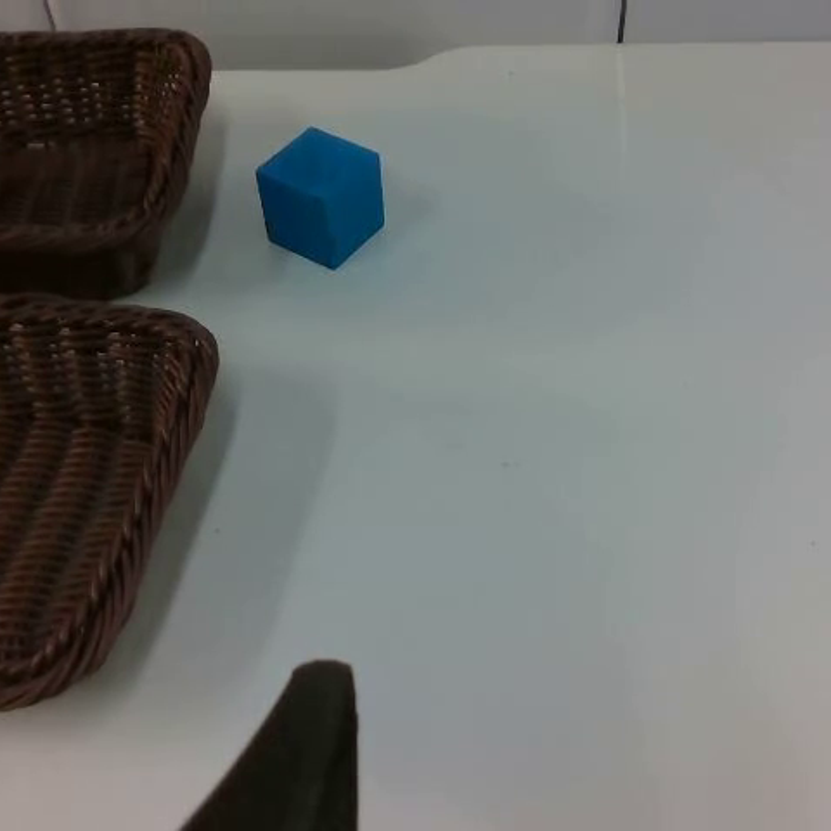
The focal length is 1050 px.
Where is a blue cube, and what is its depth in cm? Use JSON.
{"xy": [321, 191], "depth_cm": 55.4}
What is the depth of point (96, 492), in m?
0.478
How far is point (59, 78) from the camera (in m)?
0.638
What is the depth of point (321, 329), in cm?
55.7
